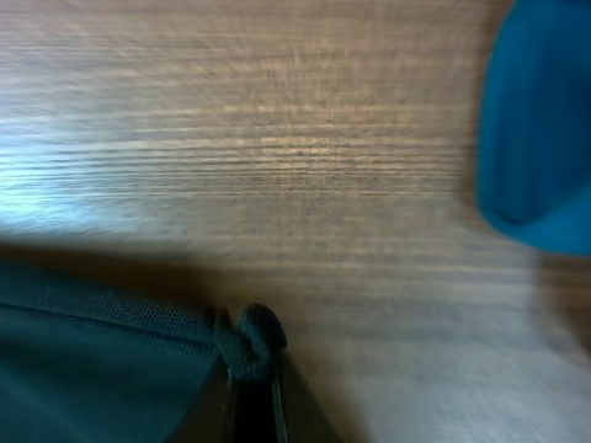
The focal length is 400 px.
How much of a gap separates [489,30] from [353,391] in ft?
0.437

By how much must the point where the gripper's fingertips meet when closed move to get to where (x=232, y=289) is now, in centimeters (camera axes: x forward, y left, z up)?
(4.8, 1.5, 1.0)

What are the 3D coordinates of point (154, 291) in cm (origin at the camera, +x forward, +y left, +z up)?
(14.3, 5.2, -2.6)

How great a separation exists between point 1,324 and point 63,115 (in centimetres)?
8.0

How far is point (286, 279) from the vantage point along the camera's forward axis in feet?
0.468

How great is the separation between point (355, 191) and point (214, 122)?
5.6 cm

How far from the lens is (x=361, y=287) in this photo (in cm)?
14.2

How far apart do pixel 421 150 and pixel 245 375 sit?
0.326 feet

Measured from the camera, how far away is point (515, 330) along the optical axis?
142 millimetres

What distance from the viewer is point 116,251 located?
0.143 meters

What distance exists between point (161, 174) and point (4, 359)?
8.9 cm

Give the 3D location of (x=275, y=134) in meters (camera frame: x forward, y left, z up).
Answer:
(0.142, 0.007, 0.031)

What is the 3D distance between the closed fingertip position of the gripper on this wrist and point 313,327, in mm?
50

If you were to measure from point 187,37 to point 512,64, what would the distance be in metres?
0.109

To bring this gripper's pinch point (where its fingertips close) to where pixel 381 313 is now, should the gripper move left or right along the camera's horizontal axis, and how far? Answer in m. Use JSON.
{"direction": "right", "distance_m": 0.038}

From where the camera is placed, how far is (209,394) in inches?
2.67

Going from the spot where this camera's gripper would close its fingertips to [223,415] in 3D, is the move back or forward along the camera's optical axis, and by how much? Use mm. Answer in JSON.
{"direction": "back", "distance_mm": 33}

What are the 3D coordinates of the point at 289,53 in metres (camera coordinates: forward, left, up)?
(0.141, 0.002, 0.059)

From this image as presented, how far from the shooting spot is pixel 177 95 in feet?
0.466

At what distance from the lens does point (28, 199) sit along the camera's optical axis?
5.65 inches

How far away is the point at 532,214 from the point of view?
0.124 m

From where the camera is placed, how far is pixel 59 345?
0.135 m
